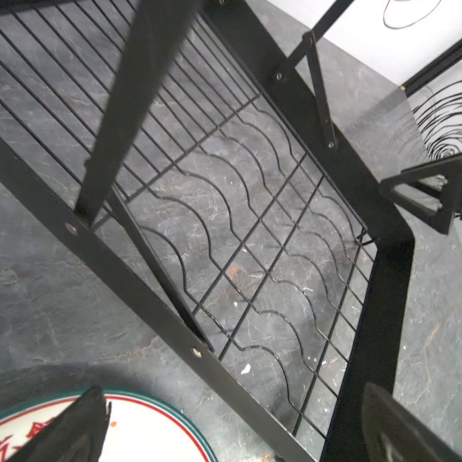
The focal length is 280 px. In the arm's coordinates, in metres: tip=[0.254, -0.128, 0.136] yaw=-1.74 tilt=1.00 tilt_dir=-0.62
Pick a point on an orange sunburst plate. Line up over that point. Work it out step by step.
Orange sunburst plate: at (151, 442)
Where the gripper would land: (135, 377)
Error right in the picture: about 0.011 m
Error up in the picture: about -0.035 m
Picture right, in the arm's axes = (cos(yaw), sin(yaw)) = (cos(-1.74), sin(-1.74)) = (-0.168, -0.986)
Picture up, in the arm's axes = (-sin(yaw), cos(yaw)) = (0.986, -0.168)
Move = error right * picture right + error up * picture up = 0.011 * (-0.168, -0.986) + (-0.035) * (0.986, -0.168) = (-0.036, -0.005) m
Target = tip + move = (0.254, -0.128) + (-0.036, -0.005) = (0.218, -0.133) m
Length of the move = sqrt((-0.036)^2 + (-0.005)^2) = 0.036 m
Already lined up (within 0.02 m)? 0.036 >= 0.02, so no
